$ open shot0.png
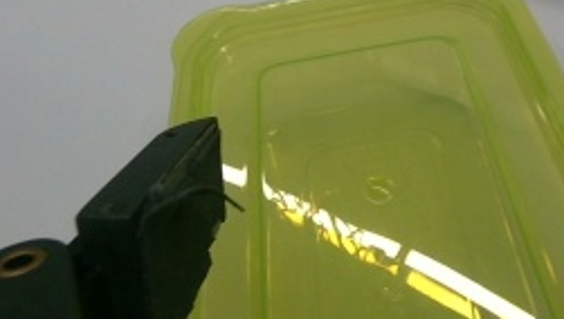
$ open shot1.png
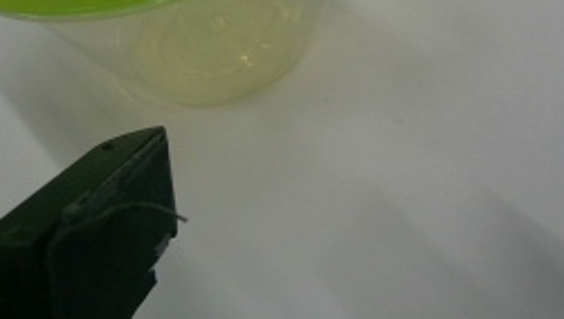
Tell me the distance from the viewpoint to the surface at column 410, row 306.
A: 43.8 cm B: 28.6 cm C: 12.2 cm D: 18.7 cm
C: 12.2 cm
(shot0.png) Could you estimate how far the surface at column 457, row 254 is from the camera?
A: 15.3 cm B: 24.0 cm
A: 15.3 cm
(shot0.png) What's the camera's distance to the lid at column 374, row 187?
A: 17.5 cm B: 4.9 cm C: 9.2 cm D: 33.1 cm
A: 17.5 cm
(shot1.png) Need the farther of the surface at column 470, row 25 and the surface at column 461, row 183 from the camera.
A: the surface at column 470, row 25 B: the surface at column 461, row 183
A: the surface at column 470, row 25
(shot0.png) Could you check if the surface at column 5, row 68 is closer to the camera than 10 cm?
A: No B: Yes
A: No
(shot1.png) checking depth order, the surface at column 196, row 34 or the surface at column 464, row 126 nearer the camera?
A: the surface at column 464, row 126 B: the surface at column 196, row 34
A: the surface at column 464, row 126
